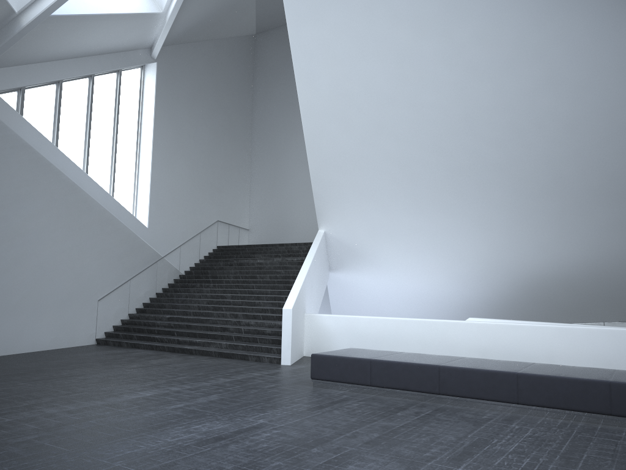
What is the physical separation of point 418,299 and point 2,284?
39.8 feet

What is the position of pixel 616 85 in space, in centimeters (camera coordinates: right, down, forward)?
(540, -266, 965)

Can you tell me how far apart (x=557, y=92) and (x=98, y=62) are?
499 inches

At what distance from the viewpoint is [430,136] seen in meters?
12.8

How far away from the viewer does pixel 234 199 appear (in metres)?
25.1

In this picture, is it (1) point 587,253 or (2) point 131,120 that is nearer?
(1) point 587,253

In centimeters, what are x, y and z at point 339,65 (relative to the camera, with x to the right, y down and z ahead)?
(62, -396, 1270)

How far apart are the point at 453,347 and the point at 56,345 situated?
10200 mm

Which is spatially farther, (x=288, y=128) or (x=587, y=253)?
(x=288, y=128)

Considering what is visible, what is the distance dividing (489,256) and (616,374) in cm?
713

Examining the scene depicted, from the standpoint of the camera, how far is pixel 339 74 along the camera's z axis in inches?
508

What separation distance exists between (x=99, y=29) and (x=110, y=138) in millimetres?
4061

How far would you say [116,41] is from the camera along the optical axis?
52.4ft

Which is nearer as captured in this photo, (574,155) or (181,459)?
(181,459)

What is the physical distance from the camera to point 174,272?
65.8ft

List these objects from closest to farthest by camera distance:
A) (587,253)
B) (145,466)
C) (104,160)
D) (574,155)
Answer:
1. (145,466)
2. (574,155)
3. (587,253)
4. (104,160)

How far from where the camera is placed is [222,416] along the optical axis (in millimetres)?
7036

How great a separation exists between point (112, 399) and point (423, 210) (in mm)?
9560

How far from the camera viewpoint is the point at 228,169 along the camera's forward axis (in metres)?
24.6

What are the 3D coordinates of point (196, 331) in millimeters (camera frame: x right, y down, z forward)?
(-3224, 2665, 15006)

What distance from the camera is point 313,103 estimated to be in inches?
554

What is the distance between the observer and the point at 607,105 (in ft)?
32.8

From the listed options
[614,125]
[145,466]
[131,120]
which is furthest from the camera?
[131,120]
